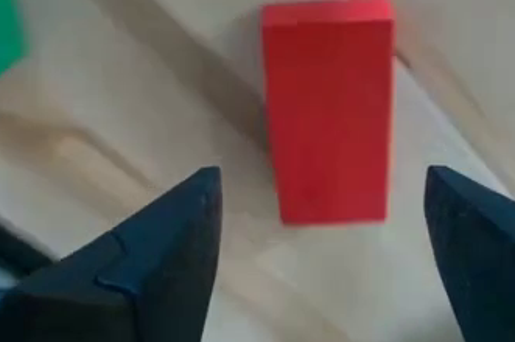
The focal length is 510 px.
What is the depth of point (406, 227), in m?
0.17
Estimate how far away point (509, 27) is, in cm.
13.4
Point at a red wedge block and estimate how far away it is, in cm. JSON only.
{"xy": [329, 36], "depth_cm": 11.5}
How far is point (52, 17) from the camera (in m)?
0.13
